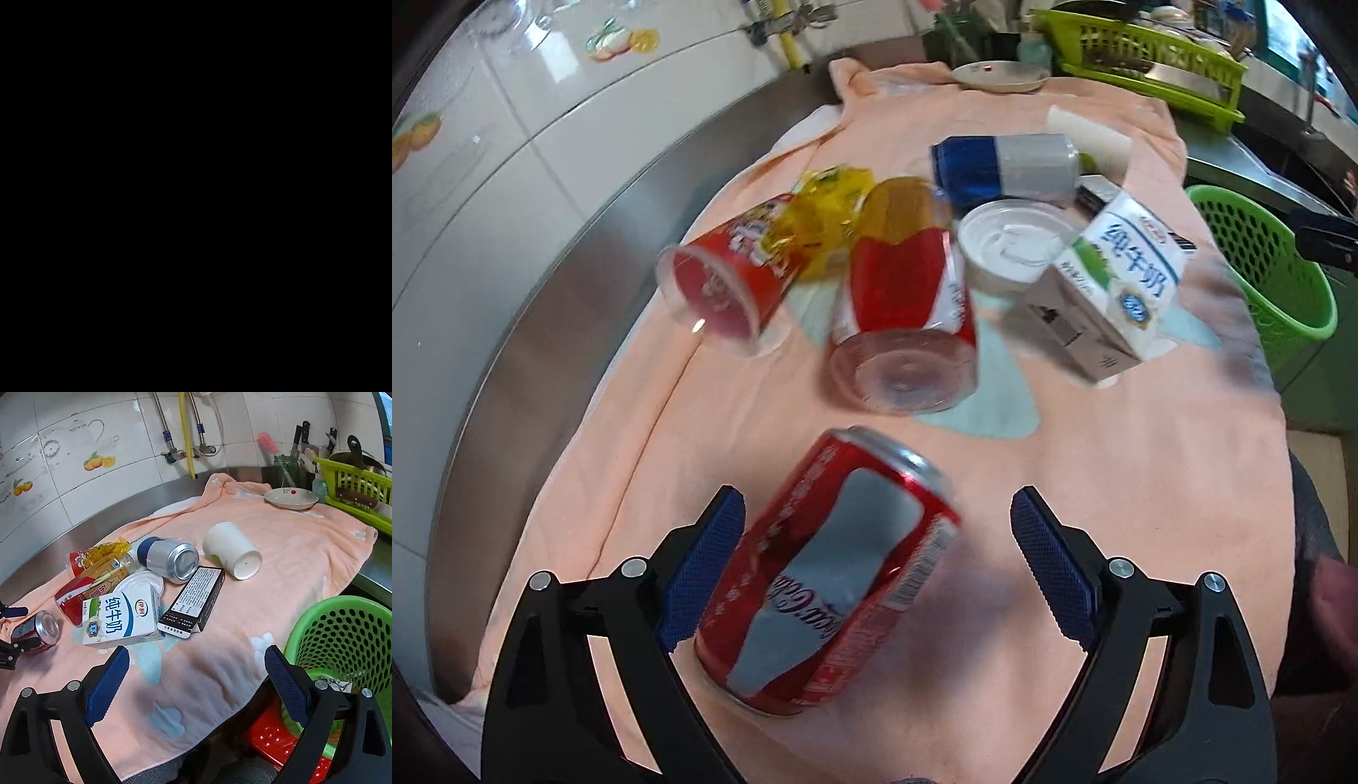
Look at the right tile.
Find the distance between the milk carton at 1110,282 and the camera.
150 mm
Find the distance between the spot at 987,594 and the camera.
138 mm
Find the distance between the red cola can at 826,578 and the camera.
104 mm
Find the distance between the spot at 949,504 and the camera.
120 mm
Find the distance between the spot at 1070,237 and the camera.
235 mm
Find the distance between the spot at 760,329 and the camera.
242 mm
